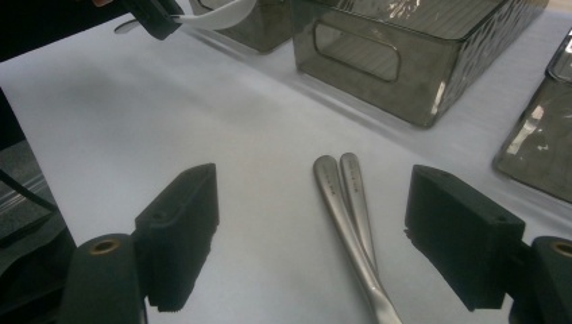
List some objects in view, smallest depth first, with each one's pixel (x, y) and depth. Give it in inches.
clear gray plastic bin: [537, 153], 6.8 in
clear gray plastic bin: [410, 60], 7.9 in
silver metal utensil: [325, 168], 8.5 in
silver metal utensil: [350, 166], 8.6 in
clear gray plastic bin: [269, 24], 12.4 in

